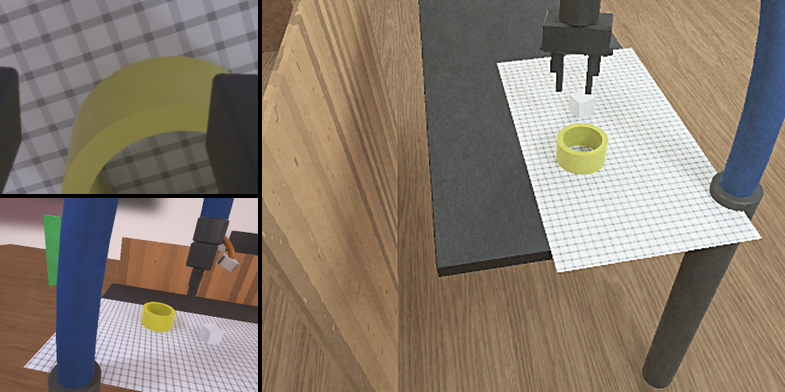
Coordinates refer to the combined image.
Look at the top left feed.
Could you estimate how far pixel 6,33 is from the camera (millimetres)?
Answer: 210 mm
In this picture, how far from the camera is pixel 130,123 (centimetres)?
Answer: 17.7 cm
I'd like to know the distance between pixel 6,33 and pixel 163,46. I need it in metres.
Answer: 0.072 m
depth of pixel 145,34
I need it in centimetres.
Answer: 21.2 cm
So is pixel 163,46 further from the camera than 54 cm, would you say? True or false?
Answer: False
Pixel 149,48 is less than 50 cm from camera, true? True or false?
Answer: True
